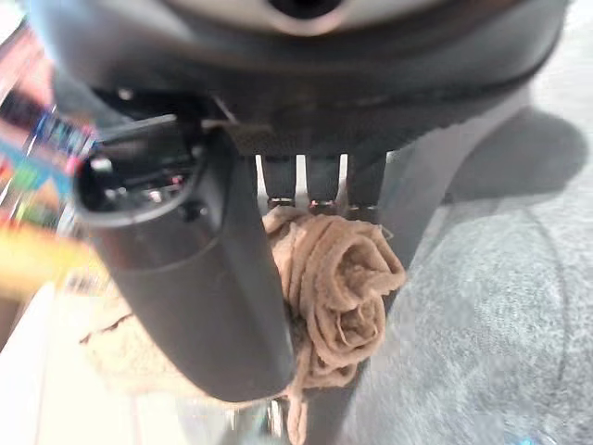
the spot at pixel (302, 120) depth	6.4 centimetres.
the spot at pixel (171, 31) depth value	4.4 centimetres.
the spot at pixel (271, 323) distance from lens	9.2 centimetres.
